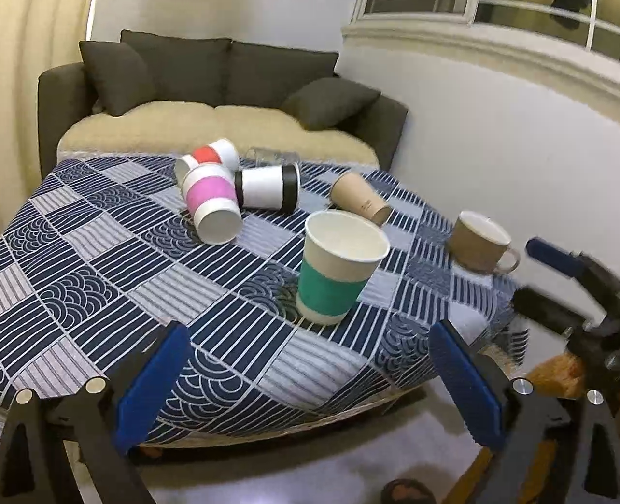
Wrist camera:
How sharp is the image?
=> The image looks a little soft and grainy, but the main objects are clear.
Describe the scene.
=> Several paper cups and a mug sit on a table covered with a navy and white patterned cloth. Some of the cups are lying on their sides. Behind the table is a dark sofa with cushions, and dark gripper parts with blue pads show in the foreground.
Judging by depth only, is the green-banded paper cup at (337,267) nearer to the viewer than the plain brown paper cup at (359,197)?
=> Yes.
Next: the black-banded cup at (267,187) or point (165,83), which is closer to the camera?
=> The black-banded cup at (267,187).
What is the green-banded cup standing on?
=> It is standing on the patterned tablecloth.
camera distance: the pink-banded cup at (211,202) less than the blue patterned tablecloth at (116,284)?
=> No.
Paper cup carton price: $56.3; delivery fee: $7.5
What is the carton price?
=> The carton price is $56.3.
